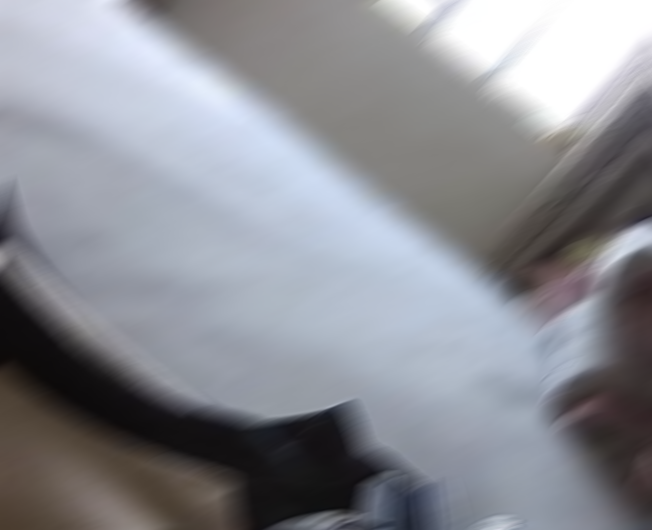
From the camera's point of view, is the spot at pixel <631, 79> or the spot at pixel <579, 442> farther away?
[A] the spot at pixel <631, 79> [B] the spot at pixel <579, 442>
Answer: [A]
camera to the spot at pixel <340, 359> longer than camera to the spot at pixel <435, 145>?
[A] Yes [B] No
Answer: [B]
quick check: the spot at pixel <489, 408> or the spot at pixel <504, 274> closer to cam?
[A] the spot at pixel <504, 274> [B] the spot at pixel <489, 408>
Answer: [B]
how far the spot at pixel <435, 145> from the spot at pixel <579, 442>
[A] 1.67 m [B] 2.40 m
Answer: [A]
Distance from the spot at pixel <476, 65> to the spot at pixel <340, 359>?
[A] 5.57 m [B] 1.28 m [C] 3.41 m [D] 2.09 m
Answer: [D]
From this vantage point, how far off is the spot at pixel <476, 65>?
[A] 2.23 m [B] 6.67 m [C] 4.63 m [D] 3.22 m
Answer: [A]
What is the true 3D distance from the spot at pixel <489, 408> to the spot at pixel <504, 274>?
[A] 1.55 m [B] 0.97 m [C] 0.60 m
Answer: [A]
